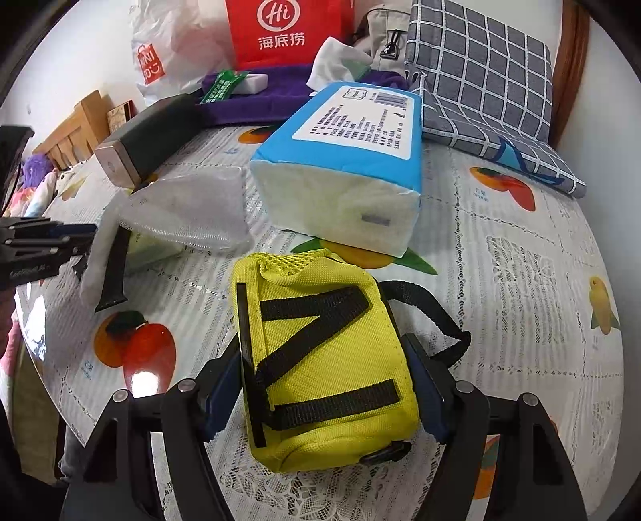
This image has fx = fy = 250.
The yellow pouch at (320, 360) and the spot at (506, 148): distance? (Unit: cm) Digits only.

28.7

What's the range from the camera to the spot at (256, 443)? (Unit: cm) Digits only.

7.3

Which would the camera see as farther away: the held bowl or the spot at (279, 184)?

Not in view.

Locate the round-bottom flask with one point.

Not in the image.

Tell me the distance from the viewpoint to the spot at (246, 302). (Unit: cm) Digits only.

10.5

